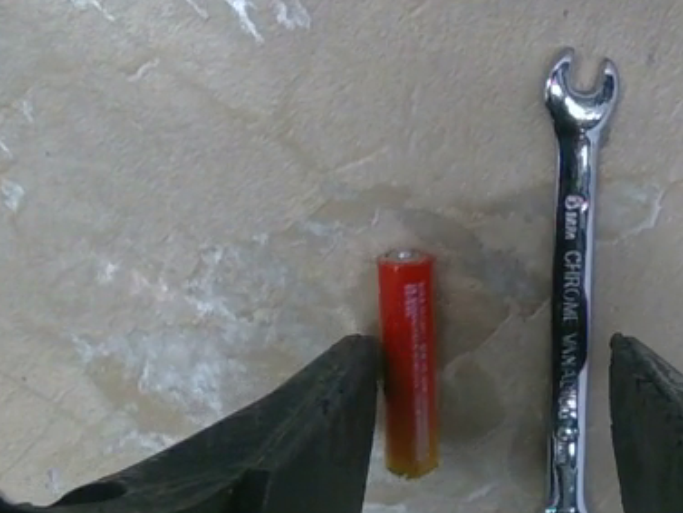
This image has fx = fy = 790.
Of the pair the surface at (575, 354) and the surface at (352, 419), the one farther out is the surface at (575, 354).
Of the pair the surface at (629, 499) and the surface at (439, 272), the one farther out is the surface at (439, 272).
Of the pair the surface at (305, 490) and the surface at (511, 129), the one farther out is the surface at (511, 129).
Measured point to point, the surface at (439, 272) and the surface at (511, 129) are 31 millimetres apart.
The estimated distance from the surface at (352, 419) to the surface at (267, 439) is 30 millimetres.
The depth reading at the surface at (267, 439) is 95 millimetres.
